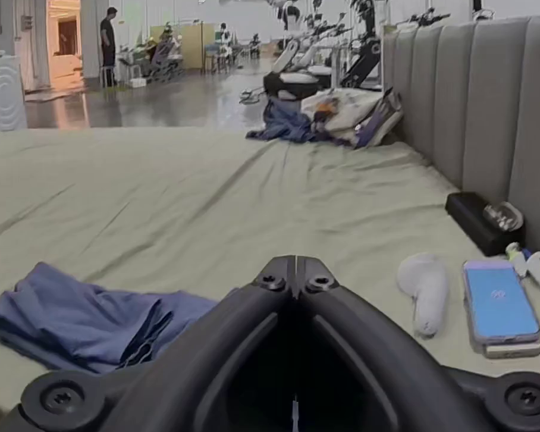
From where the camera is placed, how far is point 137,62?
5972 mm

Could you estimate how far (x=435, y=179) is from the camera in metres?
0.703

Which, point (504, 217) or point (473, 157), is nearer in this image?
point (504, 217)

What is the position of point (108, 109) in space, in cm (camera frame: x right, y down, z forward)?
(-238.6, -141.2, 442.4)

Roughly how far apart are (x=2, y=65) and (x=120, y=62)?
406.2cm

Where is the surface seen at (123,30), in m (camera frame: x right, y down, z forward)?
(-3.212, -3.695, 5.955)

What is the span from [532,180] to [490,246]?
0.117 metres

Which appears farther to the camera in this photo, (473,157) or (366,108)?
(366,108)

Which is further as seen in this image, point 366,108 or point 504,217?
point 366,108

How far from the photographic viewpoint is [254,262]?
0.496 metres

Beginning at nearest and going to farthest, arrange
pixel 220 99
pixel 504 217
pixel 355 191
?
pixel 504 217 < pixel 355 191 < pixel 220 99

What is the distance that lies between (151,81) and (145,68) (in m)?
0.311

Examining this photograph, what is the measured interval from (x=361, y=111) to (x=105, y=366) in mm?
931

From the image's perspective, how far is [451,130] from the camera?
2.110ft

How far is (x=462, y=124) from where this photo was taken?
0.593 meters

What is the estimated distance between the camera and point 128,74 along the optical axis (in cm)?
602.2

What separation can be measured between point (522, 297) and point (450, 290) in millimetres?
96

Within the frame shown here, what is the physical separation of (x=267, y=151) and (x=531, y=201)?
2.298 feet

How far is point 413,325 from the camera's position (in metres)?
0.364

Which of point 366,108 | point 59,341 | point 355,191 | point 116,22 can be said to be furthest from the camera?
point 116,22

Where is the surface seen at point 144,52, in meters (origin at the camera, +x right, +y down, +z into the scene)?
(-2.652, -3.184, 6.067)

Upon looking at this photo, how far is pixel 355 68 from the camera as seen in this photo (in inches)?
99.70

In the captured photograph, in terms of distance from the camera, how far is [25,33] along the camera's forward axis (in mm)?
5622
